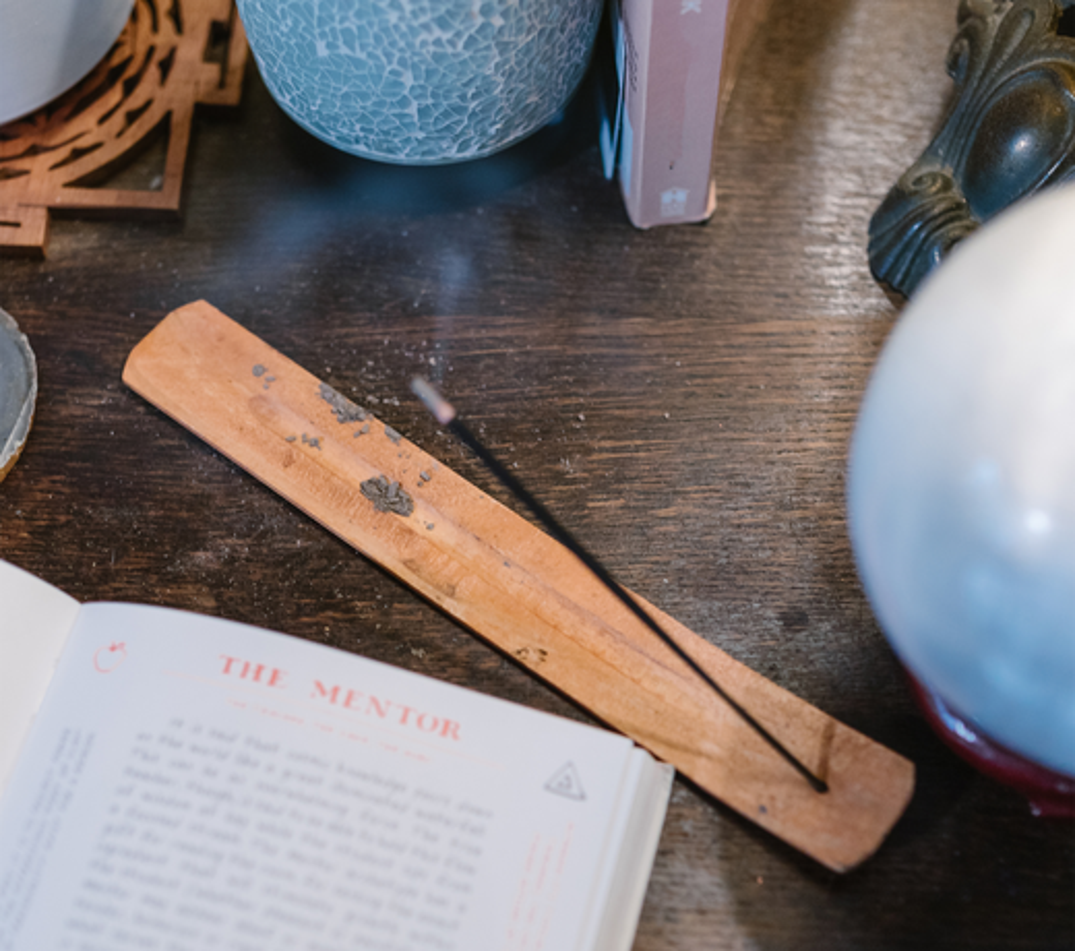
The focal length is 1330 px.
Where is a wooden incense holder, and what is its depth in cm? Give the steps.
Location: (521, 588)
Edges: (143, 340), (881, 836)
Apparent size = sqrt((881 - 143)^2 + (836 - 340)^2) = 889 px
True size ≈ 25.0 cm
Depth = focal length * true size / apparent size = 1330 * 25.0 / 889 = 37.4 cm
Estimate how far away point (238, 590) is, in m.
0.380
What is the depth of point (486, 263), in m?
0.429
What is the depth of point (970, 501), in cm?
26.3
